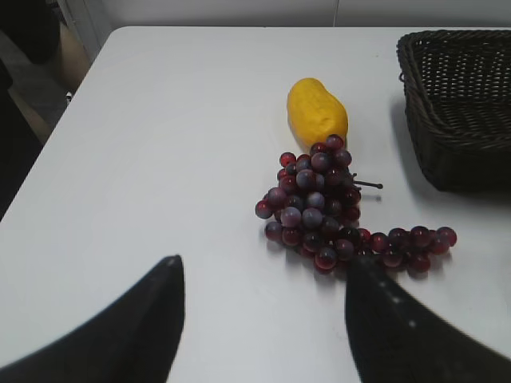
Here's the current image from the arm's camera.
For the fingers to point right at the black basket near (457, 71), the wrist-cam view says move up.
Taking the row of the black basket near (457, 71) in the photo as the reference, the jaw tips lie below it.
